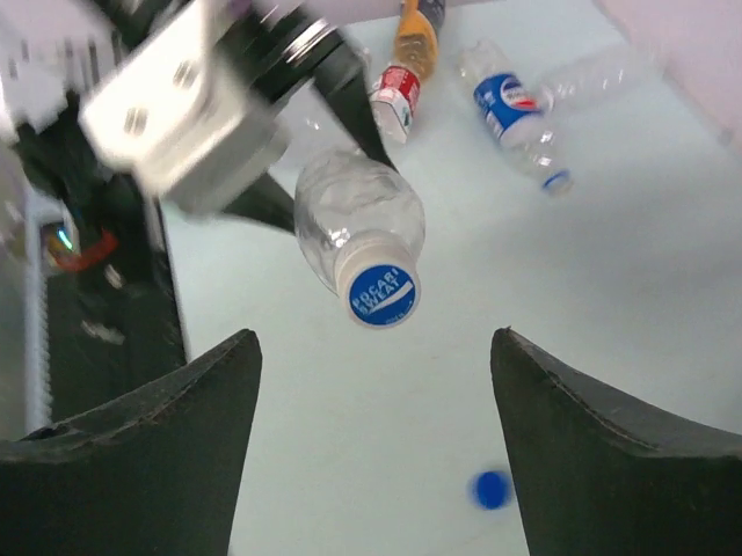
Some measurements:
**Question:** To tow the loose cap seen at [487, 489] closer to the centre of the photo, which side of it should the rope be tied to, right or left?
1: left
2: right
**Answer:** 1

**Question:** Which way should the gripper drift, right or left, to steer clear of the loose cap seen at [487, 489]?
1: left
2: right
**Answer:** 1

